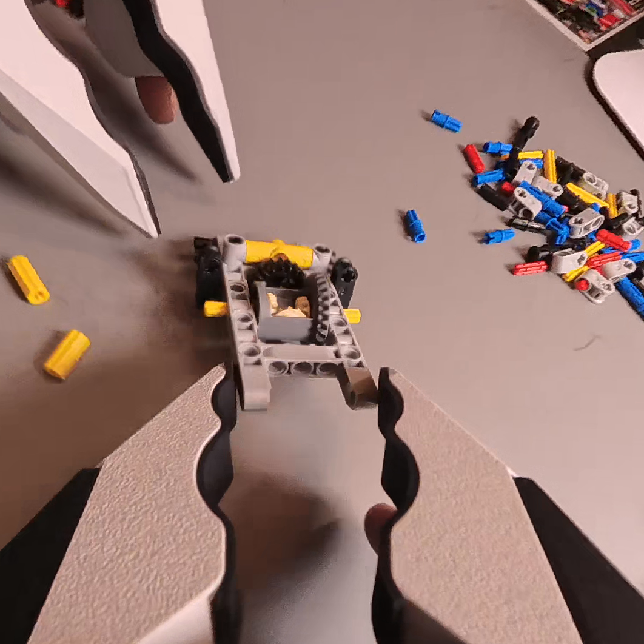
What's the distance from my viewpoint to the surface at (627, 19), in cm?
I'd say 36.4 centimetres.

How big is the depth gap between the surface at (586, 31) and the surface at (139, 529), in cm?
The surface at (586, 31) is farther by 27.2 centimetres.

How far from the camera would you say the surface at (142, 624) is, in cm?
Somewhere near 5.8 centimetres.

how far away is the surface at (283, 4) from the camera in this shot
Give it in cm.
About 29.7 centimetres.

Find the depth of the surface at (194, 224). Give it in cm.
Depth: 20.9 centimetres.

Next, the distance between the surface at (622, 120) and the surface at (586, 31). Give it in cm.
approx 7.9 centimetres

Depth to the surface at (622, 120), please. Give it in cm.
Estimated at 30.1 centimetres.

